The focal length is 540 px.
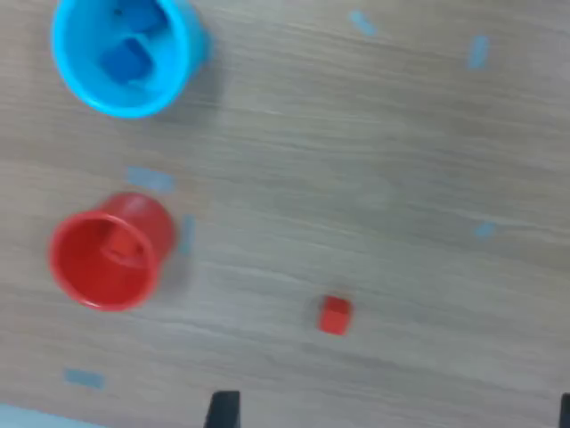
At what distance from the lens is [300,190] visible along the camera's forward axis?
1.606 feet

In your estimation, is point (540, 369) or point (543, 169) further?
point (540, 369)

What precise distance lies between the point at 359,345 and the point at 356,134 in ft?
0.71

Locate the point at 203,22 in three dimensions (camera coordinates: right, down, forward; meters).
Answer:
(-0.065, -0.156, 0.442)

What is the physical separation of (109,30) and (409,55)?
24.2 cm

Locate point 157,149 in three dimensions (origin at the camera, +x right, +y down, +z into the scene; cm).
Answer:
(-11.4, -6.0, 49.1)

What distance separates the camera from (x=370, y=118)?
45.6 centimetres

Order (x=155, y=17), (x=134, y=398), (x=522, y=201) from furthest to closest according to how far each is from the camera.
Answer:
(x=134, y=398), (x=522, y=201), (x=155, y=17)

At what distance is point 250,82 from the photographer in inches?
17.97

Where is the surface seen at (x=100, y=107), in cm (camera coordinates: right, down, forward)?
(-13.5, -8.0, 40.4)

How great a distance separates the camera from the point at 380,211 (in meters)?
0.49

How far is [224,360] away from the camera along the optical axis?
1.892 ft

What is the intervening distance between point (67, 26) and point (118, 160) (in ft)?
0.44

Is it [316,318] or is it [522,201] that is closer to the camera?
[522,201]

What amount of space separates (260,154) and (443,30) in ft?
0.58

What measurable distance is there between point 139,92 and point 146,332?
25.7cm

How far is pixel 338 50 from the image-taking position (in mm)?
438

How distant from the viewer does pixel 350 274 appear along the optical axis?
0.52 meters

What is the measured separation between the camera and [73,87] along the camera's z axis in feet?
1.32

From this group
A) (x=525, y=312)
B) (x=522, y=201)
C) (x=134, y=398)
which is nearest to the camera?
(x=522, y=201)

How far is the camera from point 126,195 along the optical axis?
502 millimetres

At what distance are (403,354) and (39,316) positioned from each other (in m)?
0.38

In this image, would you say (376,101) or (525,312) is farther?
(525,312)
